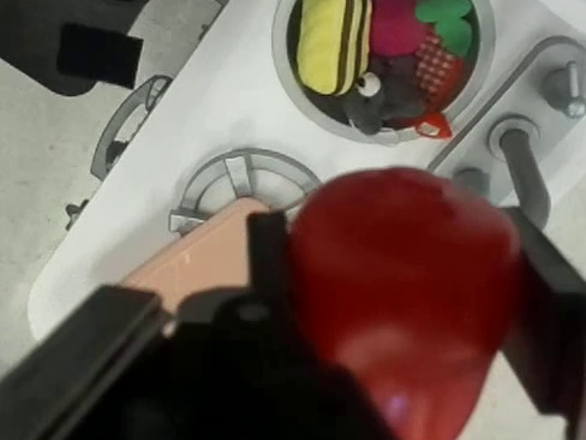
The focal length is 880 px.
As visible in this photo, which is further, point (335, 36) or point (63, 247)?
point (63, 247)

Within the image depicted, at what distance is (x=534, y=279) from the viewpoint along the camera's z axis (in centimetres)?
14.7

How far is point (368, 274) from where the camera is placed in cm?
14.5

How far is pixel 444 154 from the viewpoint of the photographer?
2.288 ft

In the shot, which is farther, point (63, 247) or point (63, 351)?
point (63, 247)

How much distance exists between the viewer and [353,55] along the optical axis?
0.656 m

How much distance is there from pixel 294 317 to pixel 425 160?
589mm

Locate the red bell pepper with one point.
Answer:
(407,333)

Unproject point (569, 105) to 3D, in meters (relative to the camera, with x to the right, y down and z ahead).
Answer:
(0.205, -0.086, 0.667)

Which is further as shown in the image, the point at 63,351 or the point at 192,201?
the point at 192,201

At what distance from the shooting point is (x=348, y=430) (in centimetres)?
9.4

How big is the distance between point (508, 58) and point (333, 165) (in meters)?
0.159

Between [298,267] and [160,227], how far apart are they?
24.42 inches

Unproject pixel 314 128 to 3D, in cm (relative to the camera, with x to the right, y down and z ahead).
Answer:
(1.6, -7.4, 70.4)

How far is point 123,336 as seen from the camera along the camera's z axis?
0.116m

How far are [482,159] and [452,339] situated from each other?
0.563 m

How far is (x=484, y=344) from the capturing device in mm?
147

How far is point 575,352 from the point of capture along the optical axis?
134 millimetres
